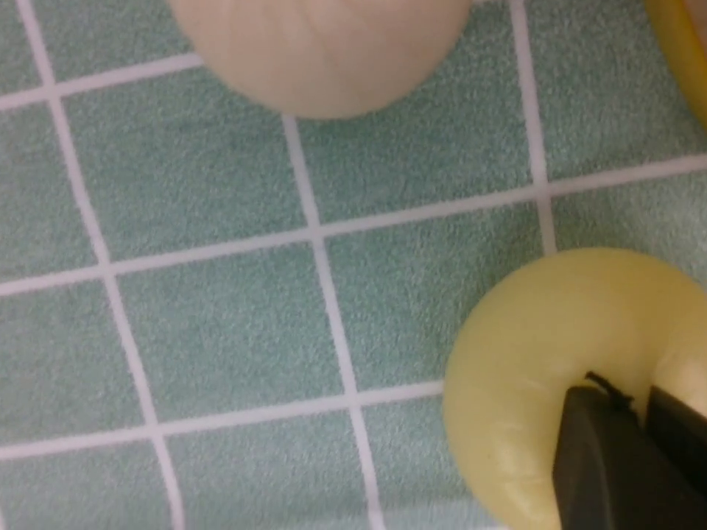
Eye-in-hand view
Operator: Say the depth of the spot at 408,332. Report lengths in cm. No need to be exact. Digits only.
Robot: 15
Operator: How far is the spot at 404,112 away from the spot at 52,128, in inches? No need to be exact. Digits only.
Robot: 3
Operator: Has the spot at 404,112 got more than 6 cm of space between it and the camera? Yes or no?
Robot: Yes
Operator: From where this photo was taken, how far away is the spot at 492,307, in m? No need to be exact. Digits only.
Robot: 0.12
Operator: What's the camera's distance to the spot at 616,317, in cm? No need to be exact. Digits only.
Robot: 11
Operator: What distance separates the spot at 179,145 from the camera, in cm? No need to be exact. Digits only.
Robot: 14
